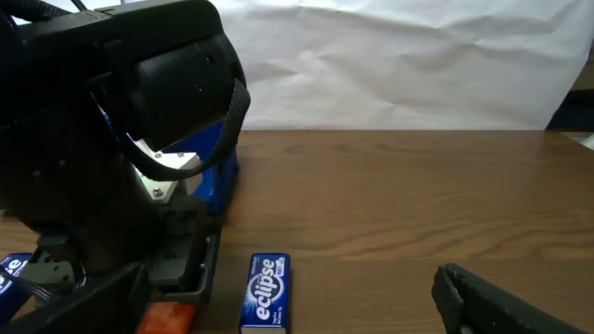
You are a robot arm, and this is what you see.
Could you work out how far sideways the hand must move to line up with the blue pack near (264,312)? Left 1.0 in
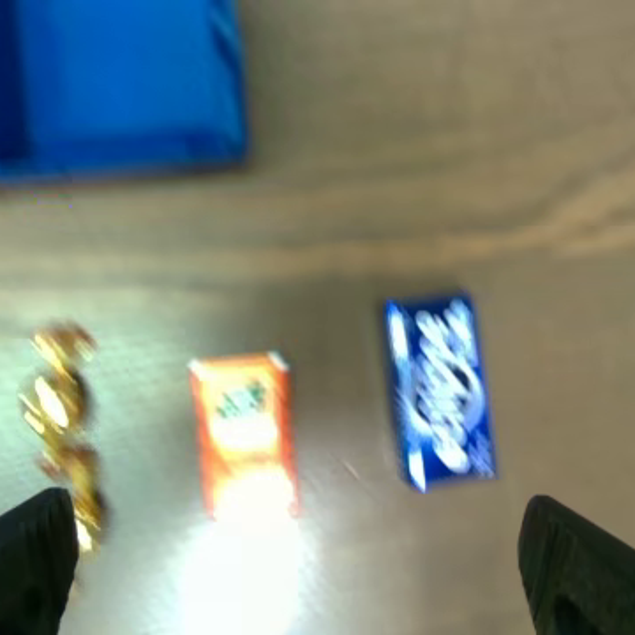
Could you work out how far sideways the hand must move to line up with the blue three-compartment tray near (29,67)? Left 4.8 in
